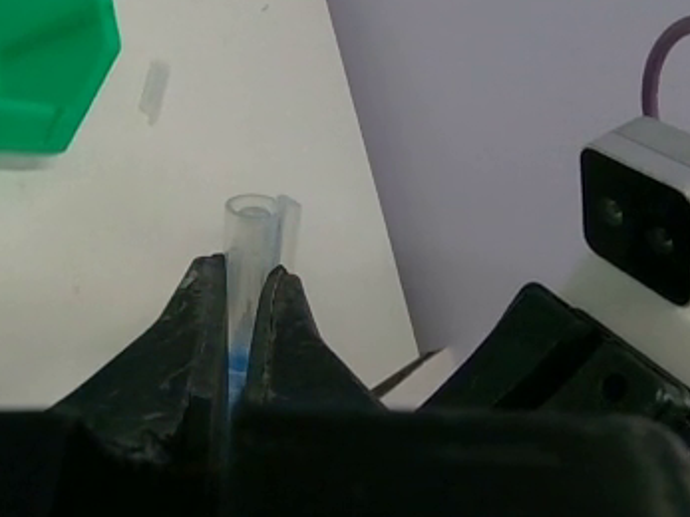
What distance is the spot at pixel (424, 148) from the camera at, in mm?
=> 776 mm.
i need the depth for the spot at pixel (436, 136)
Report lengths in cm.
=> 77.0 cm.
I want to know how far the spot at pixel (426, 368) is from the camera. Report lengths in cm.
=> 76.1 cm.
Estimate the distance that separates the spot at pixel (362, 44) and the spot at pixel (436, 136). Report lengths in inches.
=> 4.8 in.
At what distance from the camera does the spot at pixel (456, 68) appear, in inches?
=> 29.6 in.
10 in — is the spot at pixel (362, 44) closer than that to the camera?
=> No.
